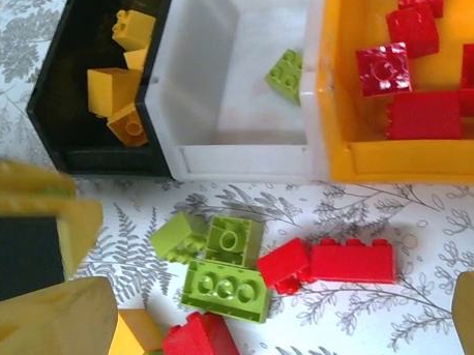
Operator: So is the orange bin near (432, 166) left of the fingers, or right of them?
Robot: right
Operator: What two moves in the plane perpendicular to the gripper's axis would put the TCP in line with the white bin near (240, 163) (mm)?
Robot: left 26 mm, then down 60 mm
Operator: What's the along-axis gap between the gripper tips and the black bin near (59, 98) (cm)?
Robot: about 25.3 cm
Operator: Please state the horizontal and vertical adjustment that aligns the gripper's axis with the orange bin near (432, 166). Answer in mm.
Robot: right 87 mm, then down 40 mm
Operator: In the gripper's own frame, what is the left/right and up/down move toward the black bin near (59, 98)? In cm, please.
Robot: left 18.5 cm, then down 4.0 cm
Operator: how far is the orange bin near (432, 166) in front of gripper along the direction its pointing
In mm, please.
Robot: about 133 mm
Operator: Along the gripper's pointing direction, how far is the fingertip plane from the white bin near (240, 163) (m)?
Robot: about 0.175 m
